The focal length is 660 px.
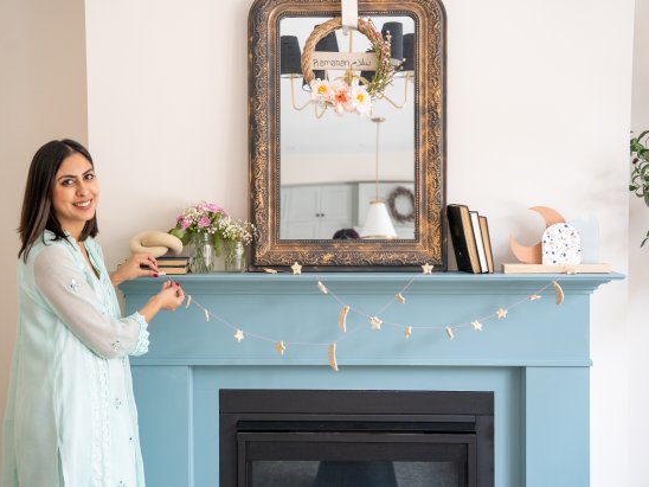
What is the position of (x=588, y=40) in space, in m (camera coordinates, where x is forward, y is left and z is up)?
(2.26, -0.90, 0.69)

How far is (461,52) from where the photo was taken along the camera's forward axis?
2276 millimetres

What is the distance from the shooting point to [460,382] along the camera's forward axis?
2259mm

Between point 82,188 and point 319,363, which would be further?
point 319,363

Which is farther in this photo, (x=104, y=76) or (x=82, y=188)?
(x=104, y=76)

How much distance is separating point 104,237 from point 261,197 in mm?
583

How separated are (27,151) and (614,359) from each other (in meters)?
2.37

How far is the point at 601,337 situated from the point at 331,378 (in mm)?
960

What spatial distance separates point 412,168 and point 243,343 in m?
0.83

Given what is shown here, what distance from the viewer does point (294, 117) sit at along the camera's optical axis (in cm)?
228

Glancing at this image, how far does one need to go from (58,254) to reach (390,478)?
4.50ft

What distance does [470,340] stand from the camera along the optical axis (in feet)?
7.24

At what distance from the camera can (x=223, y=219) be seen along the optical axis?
2.22 meters

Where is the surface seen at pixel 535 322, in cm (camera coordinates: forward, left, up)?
(220, -70, -26)

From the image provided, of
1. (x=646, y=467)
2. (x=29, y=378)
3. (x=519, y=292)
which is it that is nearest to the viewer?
(x=29, y=378)

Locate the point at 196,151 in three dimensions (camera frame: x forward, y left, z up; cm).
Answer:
(233, 45, 33)

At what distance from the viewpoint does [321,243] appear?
7.45ft

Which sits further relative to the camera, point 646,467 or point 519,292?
point 646,467

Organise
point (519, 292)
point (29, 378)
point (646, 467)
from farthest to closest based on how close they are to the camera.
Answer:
point (646, 467) > point (519, 292) > point (29, 378)

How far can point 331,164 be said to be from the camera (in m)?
2.27

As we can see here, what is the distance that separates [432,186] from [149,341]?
1102 mm

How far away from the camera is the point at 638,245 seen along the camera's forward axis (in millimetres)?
2645

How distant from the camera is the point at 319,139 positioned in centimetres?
227
